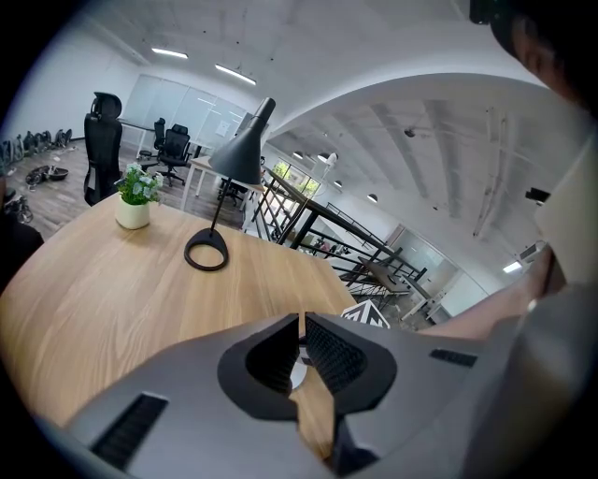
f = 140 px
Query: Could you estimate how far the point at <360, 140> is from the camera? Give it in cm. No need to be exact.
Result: About 349 cm.
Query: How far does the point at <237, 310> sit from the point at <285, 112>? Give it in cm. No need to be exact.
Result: About 538 cm.
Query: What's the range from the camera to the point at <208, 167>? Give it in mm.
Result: About 1375 mm.
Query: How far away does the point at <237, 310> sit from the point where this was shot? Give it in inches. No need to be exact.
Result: About 13 in.
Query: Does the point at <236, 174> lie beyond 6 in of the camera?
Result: Yes.
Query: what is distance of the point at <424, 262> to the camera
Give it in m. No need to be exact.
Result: About 4.35 m.
